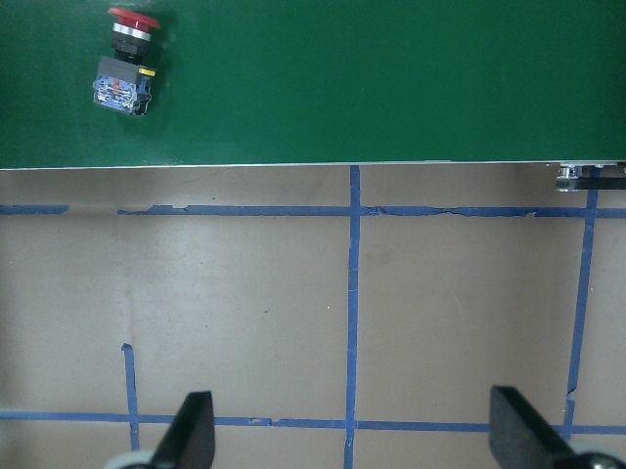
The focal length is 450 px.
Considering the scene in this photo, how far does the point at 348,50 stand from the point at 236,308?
0.283m

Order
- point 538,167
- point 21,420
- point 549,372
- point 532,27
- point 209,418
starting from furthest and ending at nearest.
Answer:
1. point 21,420
2. point 549,372
3. point 538,167
4. point 532,27
5. point 209,418

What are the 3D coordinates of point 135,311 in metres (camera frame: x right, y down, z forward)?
(-0.196, 0.084, 0.497)

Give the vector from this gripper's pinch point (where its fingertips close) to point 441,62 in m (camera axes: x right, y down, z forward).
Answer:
(0.093, -0.200, 0.215)

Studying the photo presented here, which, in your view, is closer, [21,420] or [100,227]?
[100,227]

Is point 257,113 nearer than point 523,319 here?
Yes

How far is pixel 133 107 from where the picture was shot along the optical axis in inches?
14.85

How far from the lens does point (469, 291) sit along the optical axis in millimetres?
479

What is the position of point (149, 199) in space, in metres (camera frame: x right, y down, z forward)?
(-0.174, -0.036, 0.477)

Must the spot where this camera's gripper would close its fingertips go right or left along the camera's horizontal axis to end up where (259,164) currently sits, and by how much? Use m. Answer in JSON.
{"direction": "left", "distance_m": 0.059}

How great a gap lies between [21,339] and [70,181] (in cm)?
19.1

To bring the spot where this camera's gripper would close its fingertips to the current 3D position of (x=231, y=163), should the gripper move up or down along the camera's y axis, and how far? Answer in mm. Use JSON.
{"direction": "up", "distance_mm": 119}

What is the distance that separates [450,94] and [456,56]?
3.1cm

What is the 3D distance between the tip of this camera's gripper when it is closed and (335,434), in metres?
0.389

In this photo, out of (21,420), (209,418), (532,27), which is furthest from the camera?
(21,420)

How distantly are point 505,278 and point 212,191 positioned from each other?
31.8cm

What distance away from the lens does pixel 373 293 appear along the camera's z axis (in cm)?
48.3

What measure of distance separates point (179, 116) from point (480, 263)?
12.90 inches

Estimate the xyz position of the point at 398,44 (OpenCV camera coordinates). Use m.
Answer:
(0.069, -0.157, 0.375)

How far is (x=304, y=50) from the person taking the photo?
1.241 ft

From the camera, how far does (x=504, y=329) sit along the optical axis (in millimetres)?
484

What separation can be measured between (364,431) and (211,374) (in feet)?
0.596

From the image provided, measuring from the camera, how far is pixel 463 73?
14.80 inches

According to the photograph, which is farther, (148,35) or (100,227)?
(100,227)

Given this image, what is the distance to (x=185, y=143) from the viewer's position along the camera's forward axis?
0.391 m

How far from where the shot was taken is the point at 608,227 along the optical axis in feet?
1.517

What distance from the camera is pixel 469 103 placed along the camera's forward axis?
14.90 inches
